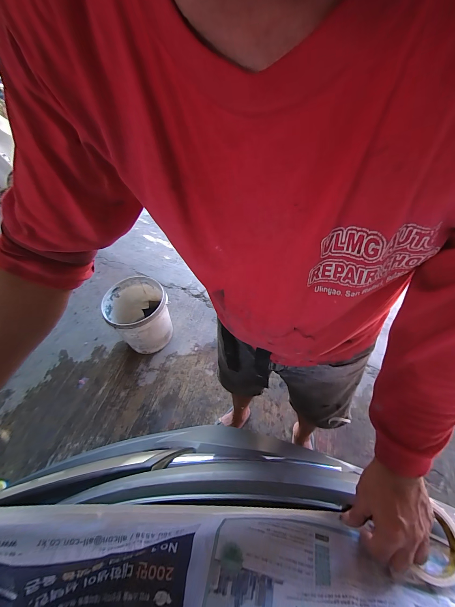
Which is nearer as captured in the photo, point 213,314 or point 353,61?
point 353,61

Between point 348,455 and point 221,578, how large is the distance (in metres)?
0.915

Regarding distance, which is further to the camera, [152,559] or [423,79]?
[152,559]

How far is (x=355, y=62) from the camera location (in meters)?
0.125

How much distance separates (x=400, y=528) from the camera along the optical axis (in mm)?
325

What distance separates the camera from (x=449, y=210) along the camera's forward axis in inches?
6.75

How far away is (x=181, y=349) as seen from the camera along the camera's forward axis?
139.8 centimetres

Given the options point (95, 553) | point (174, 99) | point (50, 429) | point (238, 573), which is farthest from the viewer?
point (50, 429)

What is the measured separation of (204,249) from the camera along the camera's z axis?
283mm

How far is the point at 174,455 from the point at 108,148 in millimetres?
509

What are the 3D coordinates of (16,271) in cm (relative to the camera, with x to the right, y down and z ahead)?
(-25.4, -3.9, 31.0)

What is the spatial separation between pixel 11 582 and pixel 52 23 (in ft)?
1.874

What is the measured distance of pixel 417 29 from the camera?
4.41 inches

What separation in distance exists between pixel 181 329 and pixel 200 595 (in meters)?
1.164

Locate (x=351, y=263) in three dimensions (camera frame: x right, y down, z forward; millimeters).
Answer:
(103, -33, 214)

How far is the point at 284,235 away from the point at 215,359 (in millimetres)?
1196

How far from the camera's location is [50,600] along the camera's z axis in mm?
335

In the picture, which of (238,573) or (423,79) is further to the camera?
(238,573)

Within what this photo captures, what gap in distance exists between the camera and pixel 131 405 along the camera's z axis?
121.7cm

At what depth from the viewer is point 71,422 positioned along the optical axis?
1.170m

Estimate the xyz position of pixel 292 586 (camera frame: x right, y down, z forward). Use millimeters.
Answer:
(91, 398, 363)

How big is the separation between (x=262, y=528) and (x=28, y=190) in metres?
0.550

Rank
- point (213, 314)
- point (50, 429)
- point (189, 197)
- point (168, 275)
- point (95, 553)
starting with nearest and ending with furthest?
point (189, 197), point (95, 553), point (50, 429), point (213, 314), point (168, 275)
